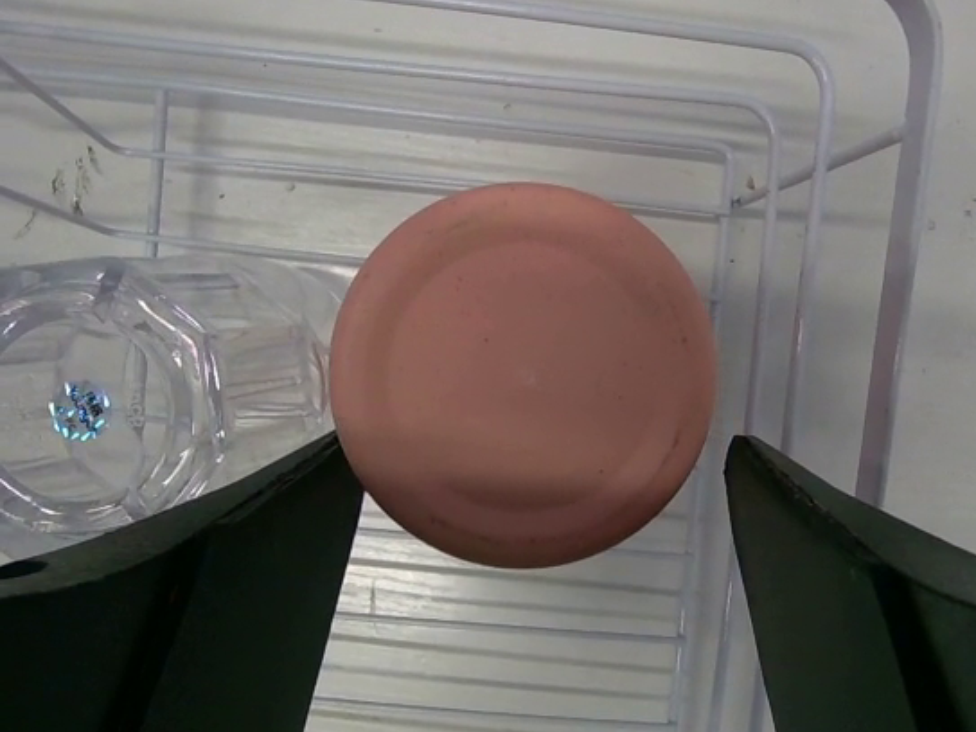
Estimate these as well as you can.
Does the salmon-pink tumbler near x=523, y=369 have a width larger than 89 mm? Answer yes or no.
No.
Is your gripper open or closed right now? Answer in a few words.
Open, with the fingers apart
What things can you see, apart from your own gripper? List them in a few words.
Round pink item, clear faceted cup, white wire rack
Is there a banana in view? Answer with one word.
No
